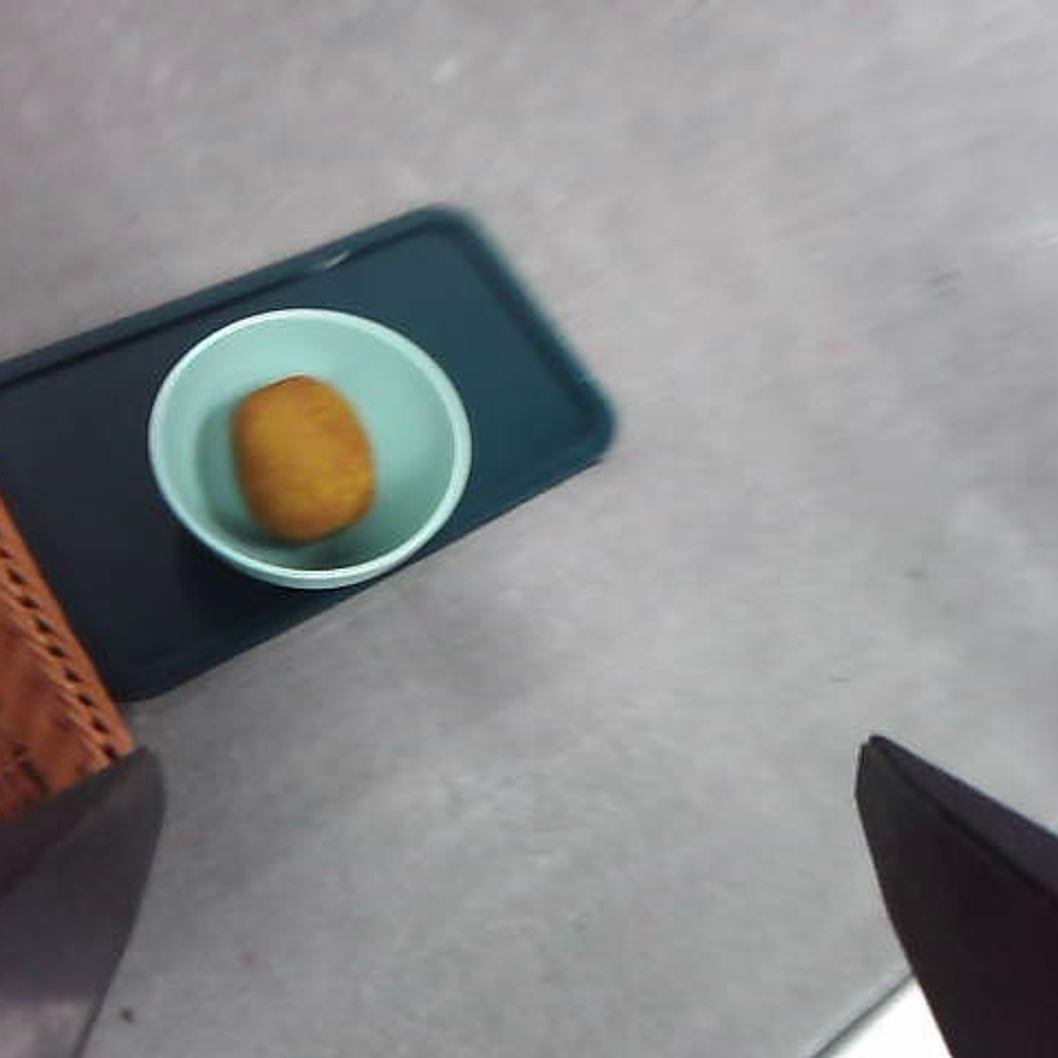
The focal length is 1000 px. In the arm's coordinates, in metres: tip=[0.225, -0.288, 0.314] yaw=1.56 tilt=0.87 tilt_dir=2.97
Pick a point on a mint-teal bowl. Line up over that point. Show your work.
Mint-teal bowl: at (411, 430)
Where the gripper would land: (372, 973)
Offset right in the picture ≈ 0.000 m
Offset up in the picture ≈ 0.212 m
Picture right, in the arm's axes = (cos(yaw), sin(yaw)) = (cos(1.56), sin(1.56)) = (0.011, 1.000)
Picture up, in the arm's axes = (-sin(yaw), cos(yaw)) = (-1.000, 0.011)
Move = offset right · picture right + offset up · picture up = 0.000 · (0.011, 1.000) + 0.212 · (-1.000, 0.011) = (-0.212, 0.002) m
New position = tip + move = (0.225, -0.288) + (-0.212, 0.002) = (0.013, -0.286) m
Distance to move = √((-0.212)² + 0.002²) = 0.212 m
Lined up already (within 0.02 m)? 0.212 ≥ 0.02, so no
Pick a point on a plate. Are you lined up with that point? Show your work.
Plate: at (499, 353)
Where the gripper would land: (372, 973)
Offset right in the picture ≈ 0.043 m
Offset up in the picture ≈ 0.281 m
Picture right, in the arm's axes = (cos(yaw), sin(yaw)) = (cos(1.56), sin(1.56)) = (0.011, 1.000)
Picture up, in the arm's axes = (-sin(yaw), cos(yaw)) = (-1.000, 0.011)
Move = offset right · picture right + offset up · picture up = 0.043 · (0.011, 1.000) + 0.281 · (-1.000, 0.011) = (-0.281, 0.046) m
New position = tip + move = (0.225, -0.288) + (-0.281, 0.046) = (-0.056, -0.242) m
Distance to move = √((-0.281)² + 0.046²) = 0.285 m
Lined up (within 0.02 m)? 0.285 ≥ 0.02, so no
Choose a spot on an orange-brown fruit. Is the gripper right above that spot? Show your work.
Orange-brown fruit: at (303, 459)
Where the gripper would land: (372, 973)
Offset right in the picture ≈ -0.043 m
Offset up in the picture ≈ 0.183 m
Picture right, in the arm's axes = (cos(yaw), sin(yaw)) = (cos(1.56), sin(1.56)) = (0.011, 1.000)
Picture up, in the arm's axes = (-sin(yaw), cos(yaw)) = (-1.000, 0.011)
Move = offset right · picture right + offset up · picture up = -0.043 · (0.011, 1.000) + 0.183 · (-1.000, 0.011) = (-0.183, -0.041) m
New position = tip + move = (0.225, -0.288) + (-0.183, -0.041) = (0.042, -0.329) m
Distance to move = √((-0.183)² + (-0.041)²) = 0.188 m
Lined up (within 0.02 m)? 0.188 ≥ 0.02, so no
